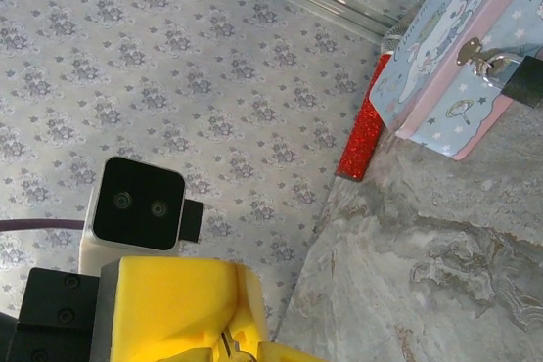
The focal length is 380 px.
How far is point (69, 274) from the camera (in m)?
0.160
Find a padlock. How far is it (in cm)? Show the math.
Pixel: (524, 86)
Edge pixels: (510, 97), (516, 55)
Size in the image = √((516 - 510)² + (97 - 55)²) = 42 px
Real size ≈ 3.3 cm
Distance = focal length × real size / size in the image = 380 × 3.3 / 42 = 29.9 cm
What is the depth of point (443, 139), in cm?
35.9
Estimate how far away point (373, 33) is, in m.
0.735
